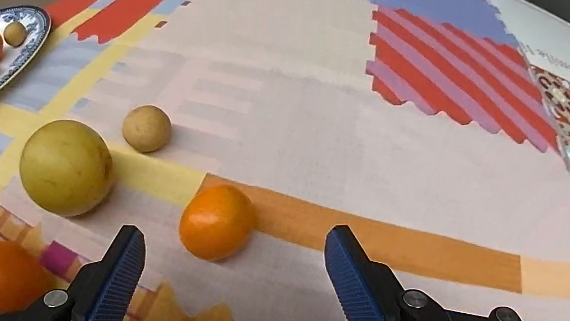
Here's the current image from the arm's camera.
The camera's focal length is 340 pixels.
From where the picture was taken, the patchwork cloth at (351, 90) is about 0.234 metres away.
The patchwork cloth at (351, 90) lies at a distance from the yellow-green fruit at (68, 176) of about 0.191 metres.
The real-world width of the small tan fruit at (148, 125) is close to 0.027 metres.
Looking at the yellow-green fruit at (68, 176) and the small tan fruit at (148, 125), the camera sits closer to the yellow-green fruit.
